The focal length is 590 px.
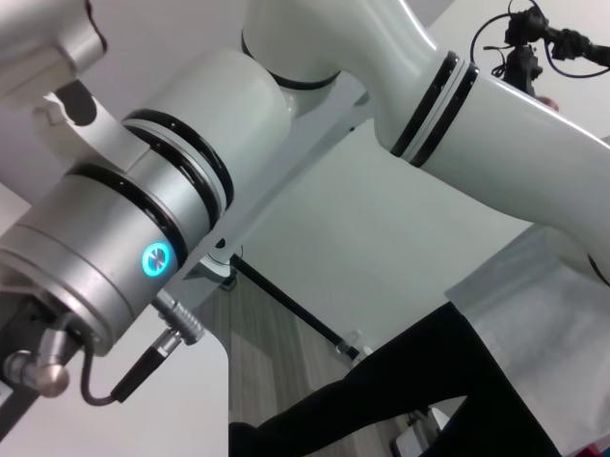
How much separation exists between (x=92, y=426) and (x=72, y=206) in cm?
25.8

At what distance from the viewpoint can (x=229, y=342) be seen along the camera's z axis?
7.049 ft

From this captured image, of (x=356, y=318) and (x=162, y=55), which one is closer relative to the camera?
(x=162, y=55)

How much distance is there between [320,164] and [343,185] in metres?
0.146

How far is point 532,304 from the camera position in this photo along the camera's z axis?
1.081 meters

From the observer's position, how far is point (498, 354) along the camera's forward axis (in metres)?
1.085

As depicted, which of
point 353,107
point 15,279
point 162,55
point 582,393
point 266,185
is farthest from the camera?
point 353,107

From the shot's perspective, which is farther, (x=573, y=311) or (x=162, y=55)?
(x=573, y=311)

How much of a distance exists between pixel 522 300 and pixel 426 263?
5.620 feet

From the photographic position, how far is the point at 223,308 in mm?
2336

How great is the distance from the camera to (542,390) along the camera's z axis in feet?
3.375

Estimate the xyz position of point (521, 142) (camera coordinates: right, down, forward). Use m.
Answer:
(0.100, -0.040, 0.276)

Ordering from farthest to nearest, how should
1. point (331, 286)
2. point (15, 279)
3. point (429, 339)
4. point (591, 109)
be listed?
point (331, 286) → point (591, 109) → point (429, 339) → point (15, 279)

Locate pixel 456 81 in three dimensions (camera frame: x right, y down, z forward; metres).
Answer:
(0.069, -0.067, 0.272)

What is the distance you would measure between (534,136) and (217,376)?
16.26 inches

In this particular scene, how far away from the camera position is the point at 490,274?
1.181 m

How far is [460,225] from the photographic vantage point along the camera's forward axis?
8.926 ft

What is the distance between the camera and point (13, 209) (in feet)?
1.747

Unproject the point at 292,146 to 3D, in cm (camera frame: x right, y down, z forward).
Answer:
(-1.3, -8.8, 62.8)

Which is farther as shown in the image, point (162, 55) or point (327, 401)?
point (327, 401)

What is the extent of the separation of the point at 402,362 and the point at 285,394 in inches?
41.38

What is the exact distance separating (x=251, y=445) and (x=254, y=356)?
0.849 metres

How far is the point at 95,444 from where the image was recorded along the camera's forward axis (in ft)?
1.327
